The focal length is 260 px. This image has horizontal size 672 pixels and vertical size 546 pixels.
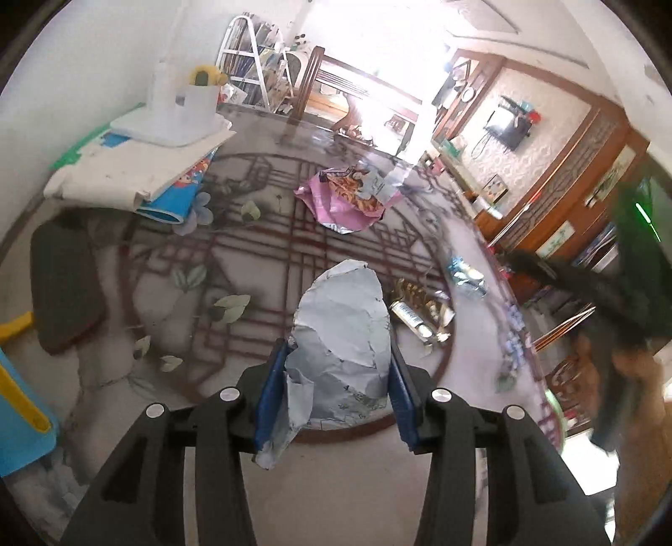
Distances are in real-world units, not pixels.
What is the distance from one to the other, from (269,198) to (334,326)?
27.1 centimetres

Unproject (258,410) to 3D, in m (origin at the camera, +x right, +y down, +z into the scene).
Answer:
(-0.024, 0.039, 0.070)

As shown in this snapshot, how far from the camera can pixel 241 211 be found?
0.941 ft

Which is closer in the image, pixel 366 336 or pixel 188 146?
pixel 366 336

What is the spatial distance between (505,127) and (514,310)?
321.1cm

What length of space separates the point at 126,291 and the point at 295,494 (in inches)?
8.49

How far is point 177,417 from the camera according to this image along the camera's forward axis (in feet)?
0.209

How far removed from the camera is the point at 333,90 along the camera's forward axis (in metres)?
0.544

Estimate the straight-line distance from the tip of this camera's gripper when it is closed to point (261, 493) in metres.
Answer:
0.124

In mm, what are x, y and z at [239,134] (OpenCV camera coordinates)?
(-183, -280, 406)

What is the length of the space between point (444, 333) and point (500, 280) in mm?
310

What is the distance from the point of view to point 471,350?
305 millimetres

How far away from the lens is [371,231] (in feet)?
1.203

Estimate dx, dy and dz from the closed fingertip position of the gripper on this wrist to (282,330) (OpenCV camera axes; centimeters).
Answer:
(-4.7, 0.6, 8.9)

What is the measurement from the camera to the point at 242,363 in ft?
0.615

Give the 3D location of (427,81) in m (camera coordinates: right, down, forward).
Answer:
(1.658, -3.651, 3.399)

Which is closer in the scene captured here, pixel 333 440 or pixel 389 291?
pixel 333 440

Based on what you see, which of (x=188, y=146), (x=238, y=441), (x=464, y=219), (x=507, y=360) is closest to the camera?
(x=238, y=441)

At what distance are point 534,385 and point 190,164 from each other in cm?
61.6

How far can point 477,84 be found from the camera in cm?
263.3

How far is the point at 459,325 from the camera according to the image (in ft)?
1.065

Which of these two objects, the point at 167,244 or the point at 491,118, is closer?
the point at 167,244

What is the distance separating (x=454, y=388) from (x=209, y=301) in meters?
0.271

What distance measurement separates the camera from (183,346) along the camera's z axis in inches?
6.82

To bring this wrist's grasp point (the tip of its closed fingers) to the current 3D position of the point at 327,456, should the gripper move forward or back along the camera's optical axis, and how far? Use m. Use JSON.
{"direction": "forward", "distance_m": 0.037}

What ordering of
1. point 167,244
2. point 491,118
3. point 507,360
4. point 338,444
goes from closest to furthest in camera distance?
point 338,444, point 167,244, point 507,360, point 491,118

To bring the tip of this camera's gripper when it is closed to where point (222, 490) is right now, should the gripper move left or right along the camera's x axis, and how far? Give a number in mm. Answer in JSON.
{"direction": "left", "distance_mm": 25}
